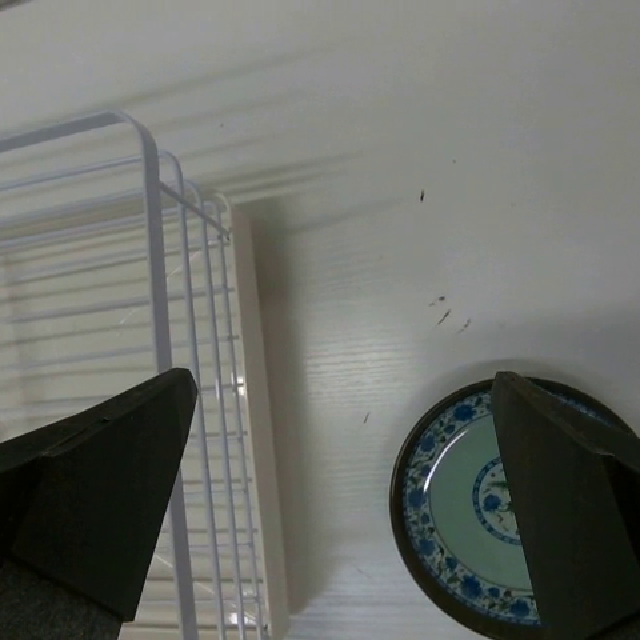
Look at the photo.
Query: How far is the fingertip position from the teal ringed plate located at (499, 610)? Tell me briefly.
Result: Right now, the teal ringed plate located at (499, 610) is 23.2 cm from the gripper tips.
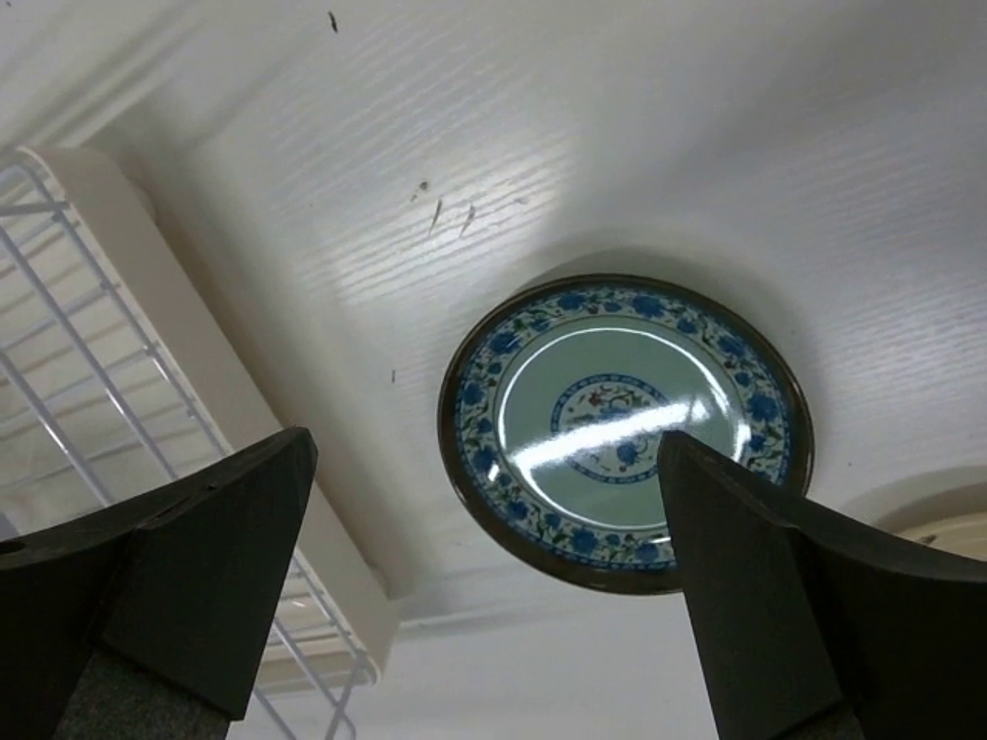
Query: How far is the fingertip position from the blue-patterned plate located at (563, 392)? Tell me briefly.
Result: Right now, the blue-patterned plate located at (563, 392) is 11.2 cm from the gripper tips.
